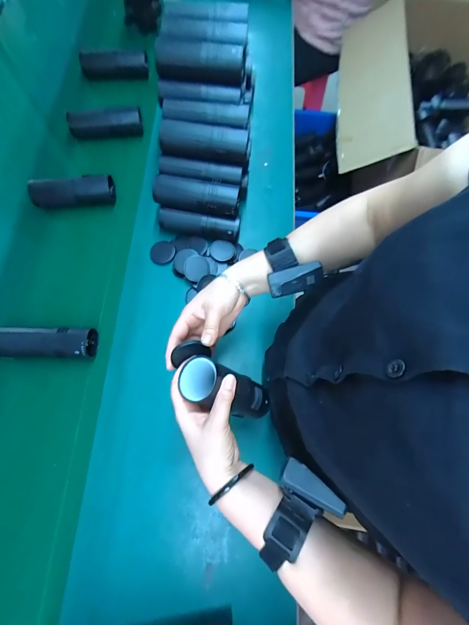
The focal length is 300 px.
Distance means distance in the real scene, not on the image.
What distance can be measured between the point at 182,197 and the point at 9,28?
0.980 m

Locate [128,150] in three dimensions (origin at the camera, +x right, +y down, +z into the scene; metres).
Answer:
(-0.297, -0.455, 0.821)

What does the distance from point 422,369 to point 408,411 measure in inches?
1.01

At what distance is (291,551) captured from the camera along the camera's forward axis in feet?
0.927

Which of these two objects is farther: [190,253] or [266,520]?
[190,253]

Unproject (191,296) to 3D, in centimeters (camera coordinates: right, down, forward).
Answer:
(-8.6, -3.4, 59.5)

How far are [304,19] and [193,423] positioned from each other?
5.029 feet

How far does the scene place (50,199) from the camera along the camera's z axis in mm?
625

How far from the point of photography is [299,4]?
1110 mm

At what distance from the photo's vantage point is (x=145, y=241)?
651 mm

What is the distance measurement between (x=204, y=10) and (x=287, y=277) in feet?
1.997

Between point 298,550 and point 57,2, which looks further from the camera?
point 57,2

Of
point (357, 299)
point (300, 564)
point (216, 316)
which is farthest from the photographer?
point (216, 316)

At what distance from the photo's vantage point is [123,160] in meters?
0.826

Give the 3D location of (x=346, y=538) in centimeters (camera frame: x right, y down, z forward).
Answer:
(10.8, 21.9, 29.2)

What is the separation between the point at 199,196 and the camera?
0.561 metres

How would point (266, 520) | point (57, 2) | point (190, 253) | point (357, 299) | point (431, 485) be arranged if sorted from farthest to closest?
point (57, 2) → point (190, 253) → point (266, 520) → point (357, 299) → point (431, 485)

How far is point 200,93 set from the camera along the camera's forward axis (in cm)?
56.5

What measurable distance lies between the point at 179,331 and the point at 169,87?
1.631ft

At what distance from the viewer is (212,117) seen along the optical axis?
21.58 inches

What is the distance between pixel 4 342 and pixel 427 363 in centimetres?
62.3

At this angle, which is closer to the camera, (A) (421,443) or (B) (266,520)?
(A) (421,443)

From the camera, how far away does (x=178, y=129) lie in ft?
1.776
